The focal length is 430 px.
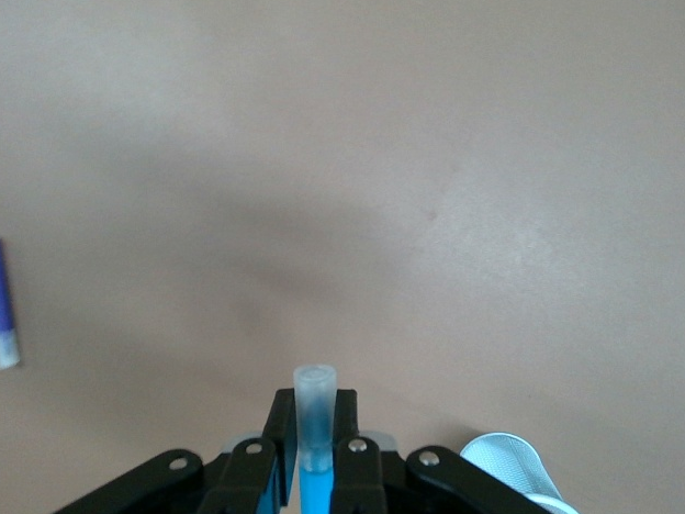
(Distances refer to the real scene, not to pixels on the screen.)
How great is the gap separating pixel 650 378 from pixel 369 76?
0.374 metres

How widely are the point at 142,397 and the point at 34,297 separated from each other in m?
0.148

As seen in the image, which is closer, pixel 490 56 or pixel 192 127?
pixel 490 56

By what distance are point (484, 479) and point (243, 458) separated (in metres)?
0.061

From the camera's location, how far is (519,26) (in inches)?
14.31

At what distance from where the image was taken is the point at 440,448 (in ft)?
0.368

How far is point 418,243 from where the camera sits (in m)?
0.389

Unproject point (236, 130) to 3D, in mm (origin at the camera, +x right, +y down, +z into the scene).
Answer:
(-98, -117, 393)

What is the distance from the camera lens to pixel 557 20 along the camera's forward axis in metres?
0.360

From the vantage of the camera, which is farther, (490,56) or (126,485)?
(490,56)

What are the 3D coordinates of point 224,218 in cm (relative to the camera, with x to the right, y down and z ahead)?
(-11.1, -3.7, 40.2)

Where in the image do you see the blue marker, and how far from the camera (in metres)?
[315, 401], 0.148 metres

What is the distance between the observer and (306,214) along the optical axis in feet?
1.296

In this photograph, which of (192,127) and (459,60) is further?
(192,127)

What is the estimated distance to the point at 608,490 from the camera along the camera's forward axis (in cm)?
39.5

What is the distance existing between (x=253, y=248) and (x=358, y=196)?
0.111m

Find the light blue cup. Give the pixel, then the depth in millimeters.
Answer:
(515,472), 337 millimeters

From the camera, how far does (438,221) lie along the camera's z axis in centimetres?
38.5

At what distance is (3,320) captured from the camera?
1.384ft
